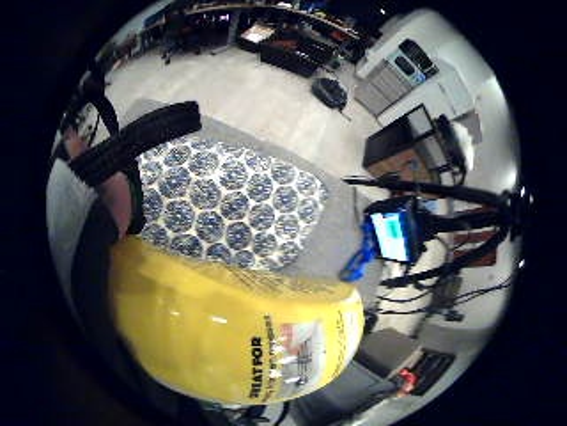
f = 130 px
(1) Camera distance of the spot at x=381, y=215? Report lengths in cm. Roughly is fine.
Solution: 23 cm.
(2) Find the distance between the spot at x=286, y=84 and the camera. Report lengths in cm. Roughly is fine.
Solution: 100 cm.
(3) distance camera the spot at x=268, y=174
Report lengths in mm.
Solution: 187 mm.
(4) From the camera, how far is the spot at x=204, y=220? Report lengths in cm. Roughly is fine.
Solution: 15 cm.
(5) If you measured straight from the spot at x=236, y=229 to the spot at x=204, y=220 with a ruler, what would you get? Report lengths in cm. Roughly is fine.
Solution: 4 cm.
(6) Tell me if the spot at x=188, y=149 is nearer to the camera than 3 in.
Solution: Nope.
